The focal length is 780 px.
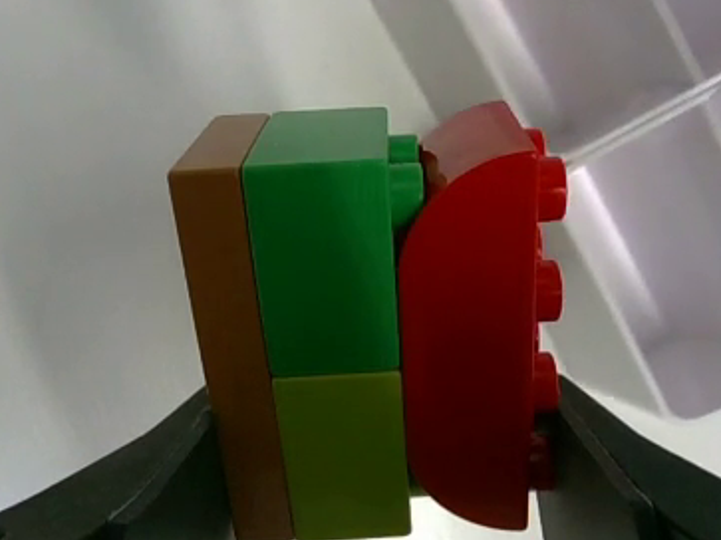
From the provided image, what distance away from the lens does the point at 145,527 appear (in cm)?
8.4

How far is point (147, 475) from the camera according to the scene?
9.5 cm

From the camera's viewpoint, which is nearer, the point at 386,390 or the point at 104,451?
the point at 386,390

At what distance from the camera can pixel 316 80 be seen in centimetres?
29.9

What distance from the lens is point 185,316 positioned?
11.40 inches

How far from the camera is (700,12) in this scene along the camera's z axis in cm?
28.4

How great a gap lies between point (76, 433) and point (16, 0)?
15.4 centimetres

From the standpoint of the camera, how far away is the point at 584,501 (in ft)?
0.336

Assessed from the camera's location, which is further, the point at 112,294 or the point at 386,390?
the point at 112,294

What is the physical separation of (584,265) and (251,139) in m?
0.162

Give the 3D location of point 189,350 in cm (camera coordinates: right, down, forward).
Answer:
(-6.2, 2.9, 29.0)

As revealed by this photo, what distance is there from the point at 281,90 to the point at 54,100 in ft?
0.262

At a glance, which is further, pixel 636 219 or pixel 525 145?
pixel 636 219

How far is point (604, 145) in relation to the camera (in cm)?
23.7

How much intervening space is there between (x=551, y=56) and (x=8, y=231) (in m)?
0.209

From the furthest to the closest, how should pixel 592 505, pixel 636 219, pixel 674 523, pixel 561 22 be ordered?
pixel 636 219
pixel 561 22
pixel 592 505
pixel 674 523

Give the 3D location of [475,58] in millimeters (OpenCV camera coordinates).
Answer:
(37, -67, 246)

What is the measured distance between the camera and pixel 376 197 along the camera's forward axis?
102mm

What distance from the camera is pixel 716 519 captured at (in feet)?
0.252

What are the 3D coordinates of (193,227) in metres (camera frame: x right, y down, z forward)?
(-0.022, -0.006, 0.104)

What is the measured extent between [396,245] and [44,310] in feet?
0.689

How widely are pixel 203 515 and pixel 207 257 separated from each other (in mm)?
35

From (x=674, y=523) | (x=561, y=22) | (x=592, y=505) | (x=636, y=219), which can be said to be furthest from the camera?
(x=636, y=219)
